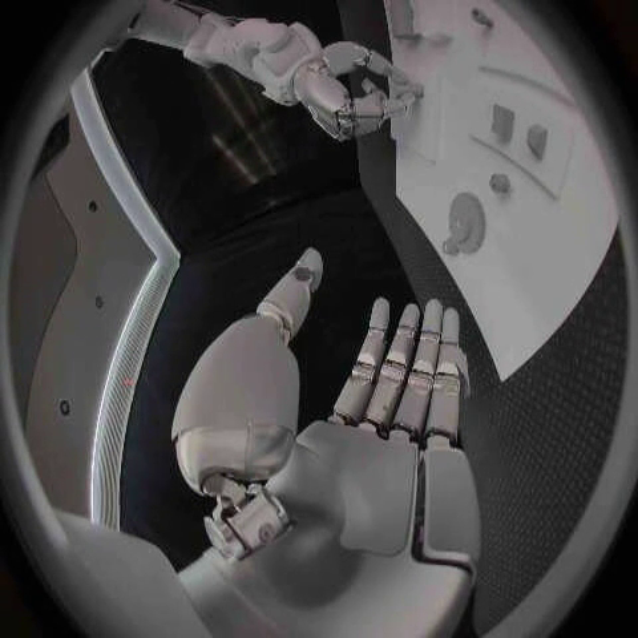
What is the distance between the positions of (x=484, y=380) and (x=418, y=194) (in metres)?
0.244

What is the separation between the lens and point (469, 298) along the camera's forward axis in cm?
18.9

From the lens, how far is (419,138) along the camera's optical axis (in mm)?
180

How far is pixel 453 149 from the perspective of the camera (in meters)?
0.136

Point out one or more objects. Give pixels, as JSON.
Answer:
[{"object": "board", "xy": [532, 266]}]

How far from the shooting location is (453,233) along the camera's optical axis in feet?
0.539

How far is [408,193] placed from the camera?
10.66 inches

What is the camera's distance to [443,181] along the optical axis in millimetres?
175

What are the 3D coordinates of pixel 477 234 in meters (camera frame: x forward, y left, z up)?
(0.138, -0.158, 0.069)

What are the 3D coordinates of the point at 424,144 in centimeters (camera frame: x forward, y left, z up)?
(17.5, -13.4, 18.4)

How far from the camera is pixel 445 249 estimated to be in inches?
7.60

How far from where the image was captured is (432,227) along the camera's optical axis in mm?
234
